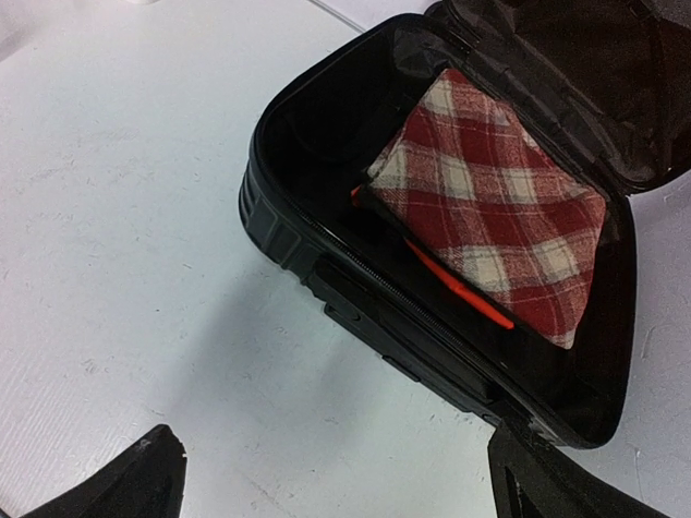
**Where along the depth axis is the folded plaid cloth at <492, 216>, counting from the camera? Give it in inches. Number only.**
13.3

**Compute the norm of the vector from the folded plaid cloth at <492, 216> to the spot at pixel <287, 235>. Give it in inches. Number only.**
8.1

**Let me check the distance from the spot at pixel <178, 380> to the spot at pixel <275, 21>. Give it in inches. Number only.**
18.3

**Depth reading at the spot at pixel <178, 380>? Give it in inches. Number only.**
9.7

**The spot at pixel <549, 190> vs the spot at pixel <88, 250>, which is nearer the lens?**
spot at pixel <88, 250>

